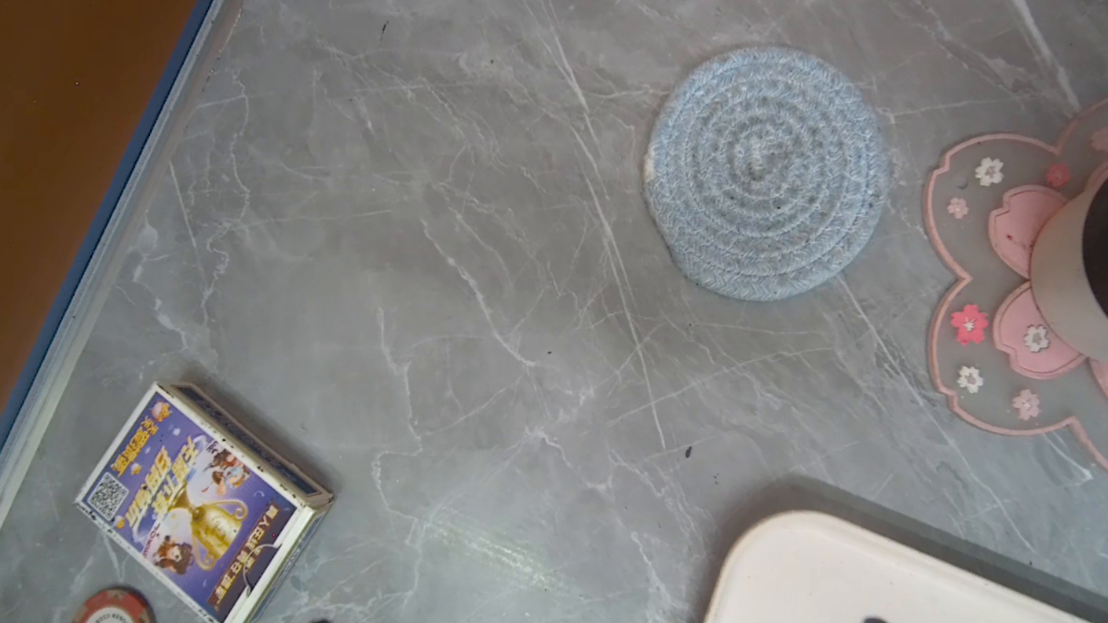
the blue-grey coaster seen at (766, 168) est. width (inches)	4.1
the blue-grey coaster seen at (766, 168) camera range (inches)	9.1
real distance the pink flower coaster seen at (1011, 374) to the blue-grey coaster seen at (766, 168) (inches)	5.1
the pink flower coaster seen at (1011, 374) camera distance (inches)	8.6
